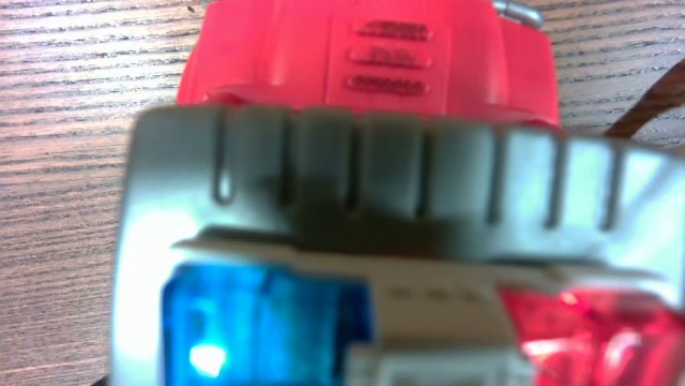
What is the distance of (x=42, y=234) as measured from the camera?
9.3cm

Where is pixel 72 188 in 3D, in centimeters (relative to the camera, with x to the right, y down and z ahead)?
(-7.1, -0.1, 9.0)

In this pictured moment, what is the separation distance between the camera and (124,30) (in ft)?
0.27

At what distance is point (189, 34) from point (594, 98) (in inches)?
4.03

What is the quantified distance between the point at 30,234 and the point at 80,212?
0.051 ft

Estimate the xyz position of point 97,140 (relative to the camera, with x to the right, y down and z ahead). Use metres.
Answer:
(-0.062, -0.013, 0.087)

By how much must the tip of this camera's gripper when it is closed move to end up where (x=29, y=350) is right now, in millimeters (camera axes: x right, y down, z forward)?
(-91, 12, 6)

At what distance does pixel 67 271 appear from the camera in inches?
3.76

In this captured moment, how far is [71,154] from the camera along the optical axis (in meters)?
0.09

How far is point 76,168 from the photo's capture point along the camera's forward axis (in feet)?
0.29

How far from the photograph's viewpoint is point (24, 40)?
0.267 feet

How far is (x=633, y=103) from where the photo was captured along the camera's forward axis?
0.09m

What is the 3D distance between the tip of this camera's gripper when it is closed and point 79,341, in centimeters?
7.7

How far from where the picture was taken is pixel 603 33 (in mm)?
85

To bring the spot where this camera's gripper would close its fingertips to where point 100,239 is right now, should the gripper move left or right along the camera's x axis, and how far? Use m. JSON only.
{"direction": "left", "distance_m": 0.065}

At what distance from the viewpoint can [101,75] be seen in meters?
0.08

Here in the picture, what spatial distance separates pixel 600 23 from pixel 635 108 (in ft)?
0.08

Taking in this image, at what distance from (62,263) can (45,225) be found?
0.01 metres

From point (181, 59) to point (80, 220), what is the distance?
51mm

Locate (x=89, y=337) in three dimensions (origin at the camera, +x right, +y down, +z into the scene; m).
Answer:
(-0.074, 0.042, 0.100)

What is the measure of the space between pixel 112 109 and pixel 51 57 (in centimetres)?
1.8
